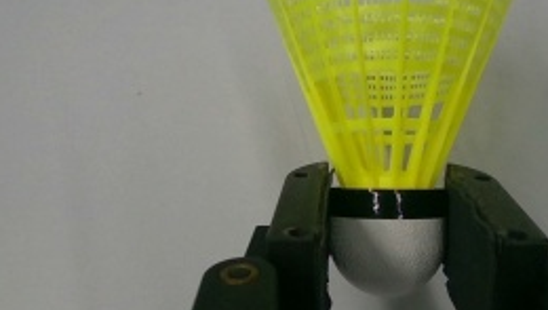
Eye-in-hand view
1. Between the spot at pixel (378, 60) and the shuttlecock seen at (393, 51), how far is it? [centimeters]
The distance is about 0.3cm.
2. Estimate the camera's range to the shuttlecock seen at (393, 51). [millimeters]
Maybe 81mm.
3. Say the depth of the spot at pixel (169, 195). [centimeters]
15.5cm from the camera.
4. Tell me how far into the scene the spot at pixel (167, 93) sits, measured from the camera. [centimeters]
Roughly 16.9cm from the viewpoint.
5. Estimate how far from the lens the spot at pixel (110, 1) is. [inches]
Somewhere near 7.5in.
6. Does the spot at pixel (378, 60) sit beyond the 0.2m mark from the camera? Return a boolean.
false
